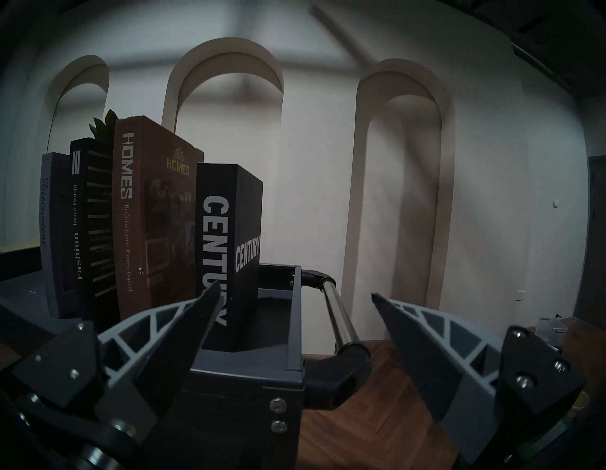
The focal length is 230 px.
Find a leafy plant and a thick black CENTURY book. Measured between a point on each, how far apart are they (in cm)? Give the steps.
Leafy plant: pixel (104, 133), depth ≈ 111.7 cm
Thick black CENTURY book: pixel (228, 193), depth ≈ 24.5 cm
Difference across the image ≈ 117.0 cm
Depth difference = 111.7 - 24.5 = 87.2 cm
Straight-line distance = √(difference across the image² + depth difference²) = √(117.0² + 87.2²) = 145.9 cm
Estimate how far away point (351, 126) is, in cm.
150.0
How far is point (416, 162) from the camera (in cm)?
174.7
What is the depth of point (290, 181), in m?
1.50
